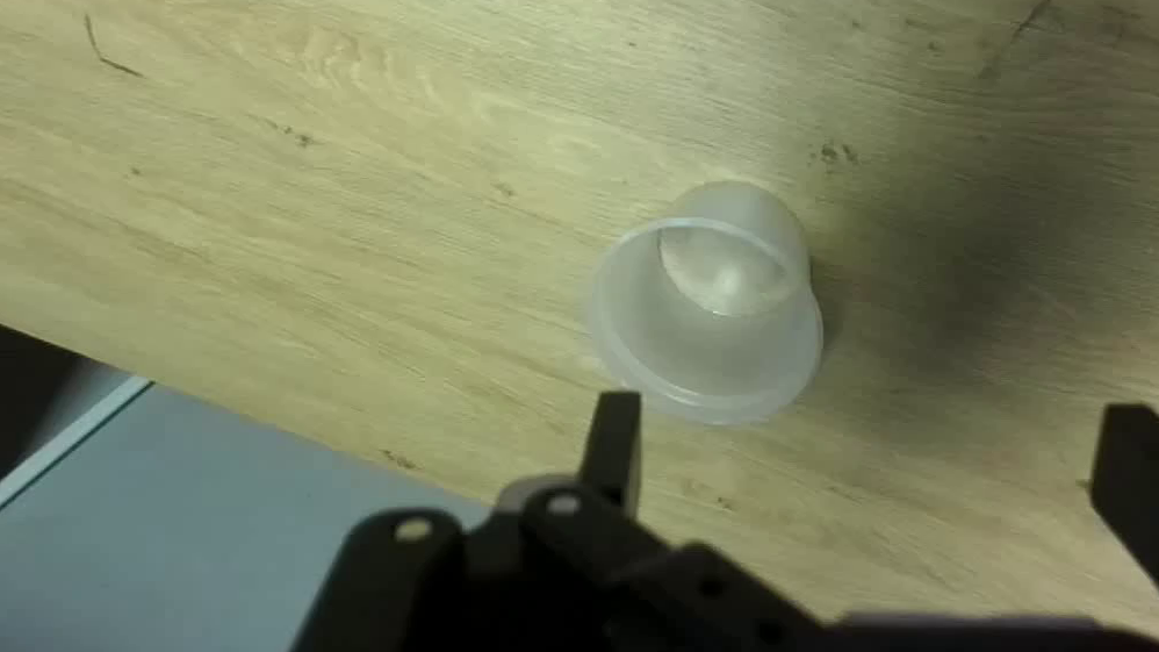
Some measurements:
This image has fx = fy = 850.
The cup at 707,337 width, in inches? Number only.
4.6
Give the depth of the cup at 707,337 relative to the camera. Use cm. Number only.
46.5
